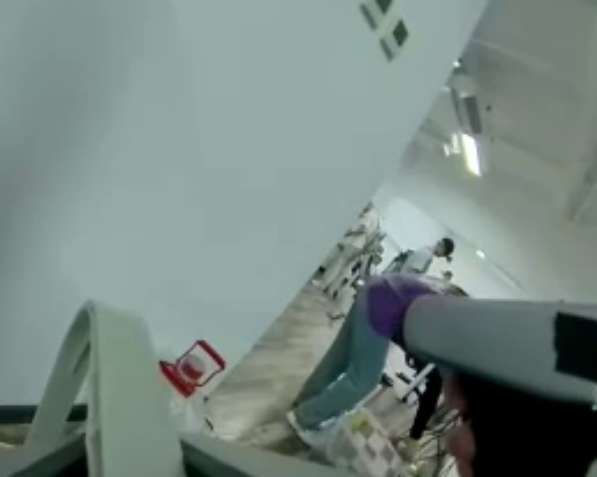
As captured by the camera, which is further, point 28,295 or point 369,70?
point 369,70

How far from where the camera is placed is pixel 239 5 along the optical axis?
1.772ft

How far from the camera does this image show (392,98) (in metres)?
0.99

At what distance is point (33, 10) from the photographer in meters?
0.32

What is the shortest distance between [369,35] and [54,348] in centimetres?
101.7

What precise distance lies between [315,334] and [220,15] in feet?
9.43

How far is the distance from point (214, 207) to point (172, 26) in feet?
1.22

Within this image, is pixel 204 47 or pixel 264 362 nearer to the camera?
pixel 204 47

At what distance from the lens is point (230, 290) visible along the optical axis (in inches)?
37.83

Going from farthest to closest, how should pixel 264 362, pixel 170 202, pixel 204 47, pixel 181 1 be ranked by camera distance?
1. pixel 264 362
2. pixel 170 202
3. pixel 204 47
4. pixel 181 1

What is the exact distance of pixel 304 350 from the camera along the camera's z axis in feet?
8.64

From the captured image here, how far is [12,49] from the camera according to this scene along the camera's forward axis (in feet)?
1.05

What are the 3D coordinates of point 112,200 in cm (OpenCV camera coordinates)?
(-31.5, -7.5, 55.1)

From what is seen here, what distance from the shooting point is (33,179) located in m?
0.42

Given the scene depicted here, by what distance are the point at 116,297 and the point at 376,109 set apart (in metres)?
0.81

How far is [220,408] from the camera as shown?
1410 mm

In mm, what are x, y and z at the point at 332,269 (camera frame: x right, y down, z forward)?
(423, 385, 4647)

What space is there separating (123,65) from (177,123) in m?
0.14

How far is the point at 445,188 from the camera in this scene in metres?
4.81

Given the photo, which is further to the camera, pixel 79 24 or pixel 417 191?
pixel 417 191

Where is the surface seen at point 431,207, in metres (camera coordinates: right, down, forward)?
(1.741, -0.408, 4.933)

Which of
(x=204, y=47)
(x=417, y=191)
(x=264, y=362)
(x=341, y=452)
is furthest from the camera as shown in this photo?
(x=417, y=191)

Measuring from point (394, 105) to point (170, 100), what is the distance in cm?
68.1
